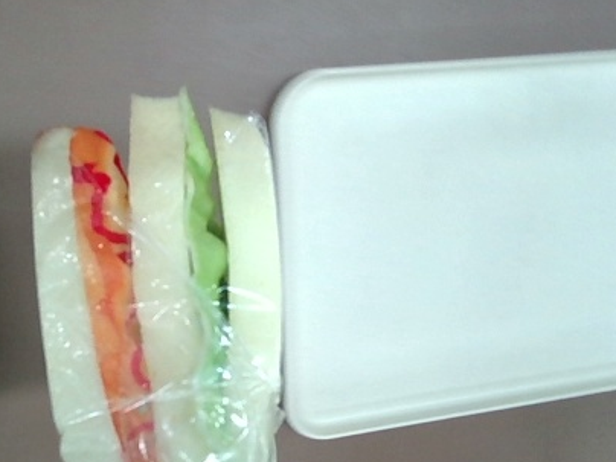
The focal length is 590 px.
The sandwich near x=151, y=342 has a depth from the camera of 0.119 m.
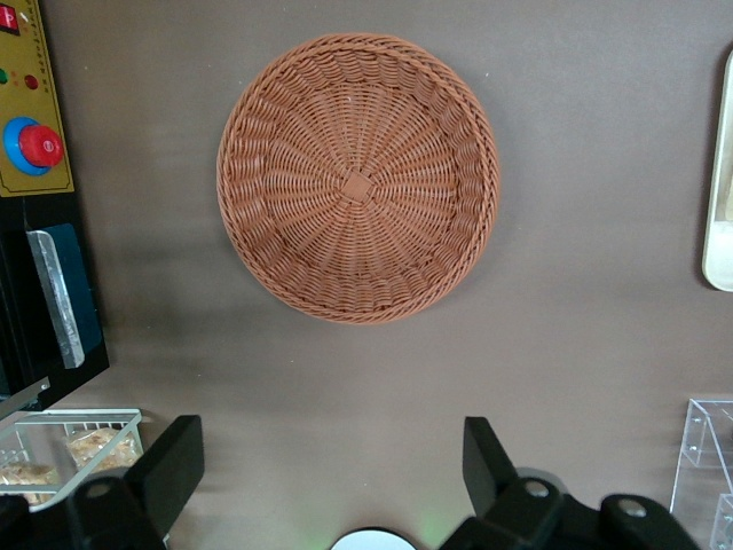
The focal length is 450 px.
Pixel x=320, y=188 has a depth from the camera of 0.499 m.
